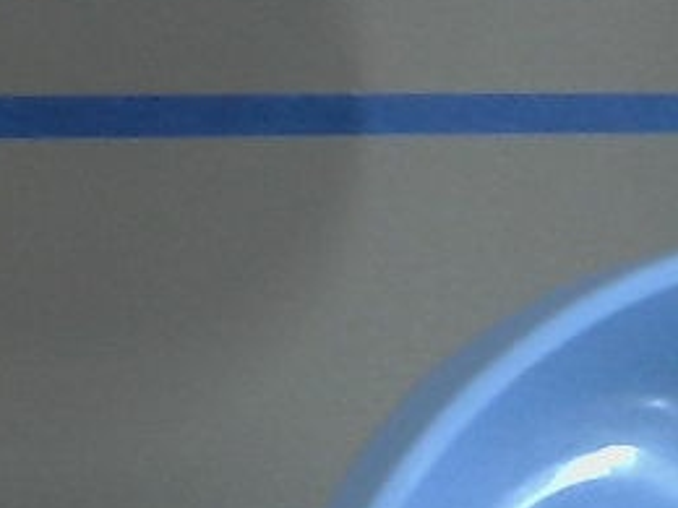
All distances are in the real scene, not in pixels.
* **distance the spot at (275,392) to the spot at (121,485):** 0.043 m
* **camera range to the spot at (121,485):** 0.293 m
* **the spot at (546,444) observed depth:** 0.210 m
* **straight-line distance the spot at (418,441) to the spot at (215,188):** 0.112 m
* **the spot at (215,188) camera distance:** 0.284 m
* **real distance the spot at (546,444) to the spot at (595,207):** 0.118 m
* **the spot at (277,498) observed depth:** 0.306 m
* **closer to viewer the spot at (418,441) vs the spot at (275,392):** the spot at (418,441)
